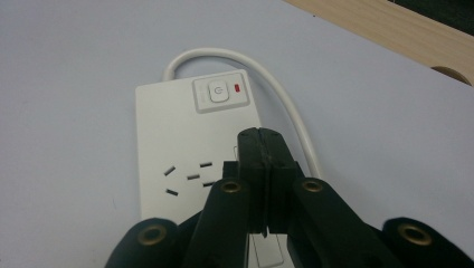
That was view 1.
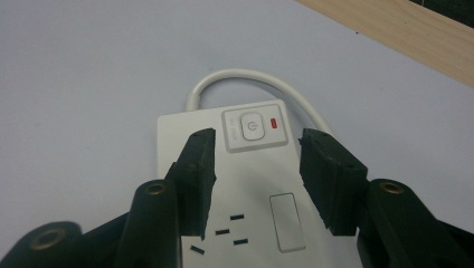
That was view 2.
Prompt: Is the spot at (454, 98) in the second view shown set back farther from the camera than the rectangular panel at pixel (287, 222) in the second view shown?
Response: yes

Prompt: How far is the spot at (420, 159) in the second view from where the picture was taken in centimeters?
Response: Relative to the camera, the spot at (420, 159) in the second view sits at a depth of 17.0 cm.

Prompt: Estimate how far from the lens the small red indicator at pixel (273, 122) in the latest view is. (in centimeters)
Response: The camera sees the small red indicator at pixel (273, 122) in the latest view at a depth of 15.2 cm.

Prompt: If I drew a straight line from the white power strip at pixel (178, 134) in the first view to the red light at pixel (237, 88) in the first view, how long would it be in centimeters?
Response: The white power strip at pixel (178, 134) in the first view and the red light at pixel (237, 88) in the first view sit about 5.4 cm from each other.

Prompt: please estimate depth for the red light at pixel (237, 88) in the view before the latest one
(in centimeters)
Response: The red light at pixel (237, 88) in the view before the latest one appears at a camera distance of 17.6 cm.

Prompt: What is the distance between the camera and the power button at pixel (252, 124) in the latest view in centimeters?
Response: By my estimate, the power button at pixel (252, 124) in the latest view is 15.1 cm from the camera.

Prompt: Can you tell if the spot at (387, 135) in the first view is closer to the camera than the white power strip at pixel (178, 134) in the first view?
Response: no

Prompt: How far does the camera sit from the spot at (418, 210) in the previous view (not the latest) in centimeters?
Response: The spot at (418, 210) in the previous view (not the latest) has a depth from the camera of 16.9 cm.

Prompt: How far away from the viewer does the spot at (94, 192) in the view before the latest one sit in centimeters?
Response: The depth of the spot at (94, 192) in the view before the latest one is 17.2 cm.

